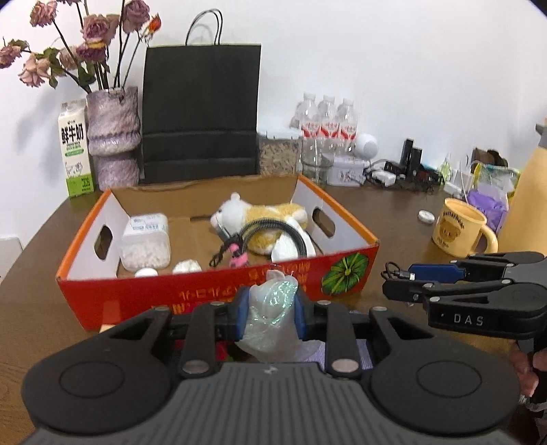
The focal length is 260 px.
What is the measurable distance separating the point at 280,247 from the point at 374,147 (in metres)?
0.54

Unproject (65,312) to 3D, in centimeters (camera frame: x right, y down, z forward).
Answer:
(-24.0, 9.7, 21.3)

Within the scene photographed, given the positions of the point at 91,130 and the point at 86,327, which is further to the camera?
the point at 91,130

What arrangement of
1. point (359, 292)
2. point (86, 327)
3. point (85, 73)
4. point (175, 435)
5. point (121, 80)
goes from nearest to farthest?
point (175, 435) < point (86, 327) < point (359, 292) < point (85, 73) < point (121, 80)

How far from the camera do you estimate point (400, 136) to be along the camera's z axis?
76.7cm

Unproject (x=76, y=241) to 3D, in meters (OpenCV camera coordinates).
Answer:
(-0.210, 0.013, 0.216)

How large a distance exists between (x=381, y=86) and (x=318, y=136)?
29.9cm

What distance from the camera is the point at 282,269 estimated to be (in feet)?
0.74

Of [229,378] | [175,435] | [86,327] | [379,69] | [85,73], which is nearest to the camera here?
[175,435]

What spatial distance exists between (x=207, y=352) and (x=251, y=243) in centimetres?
26.7

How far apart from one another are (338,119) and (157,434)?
0.75 meters

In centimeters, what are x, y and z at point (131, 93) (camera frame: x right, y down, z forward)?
(-30.6, -29.7, 43.9)

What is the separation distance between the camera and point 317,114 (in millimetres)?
637

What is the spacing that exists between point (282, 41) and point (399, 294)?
0.65 meters

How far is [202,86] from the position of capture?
0.46m

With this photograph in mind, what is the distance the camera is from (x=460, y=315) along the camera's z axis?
0.12 m

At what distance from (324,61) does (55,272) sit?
771 millimetres

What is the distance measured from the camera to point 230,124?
0.52 meters

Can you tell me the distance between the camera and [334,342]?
72 millimetres

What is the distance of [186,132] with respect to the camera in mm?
503

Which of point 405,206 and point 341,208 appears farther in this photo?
point 405,206

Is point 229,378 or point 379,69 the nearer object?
point 229,378

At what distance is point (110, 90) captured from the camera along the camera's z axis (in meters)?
0.39
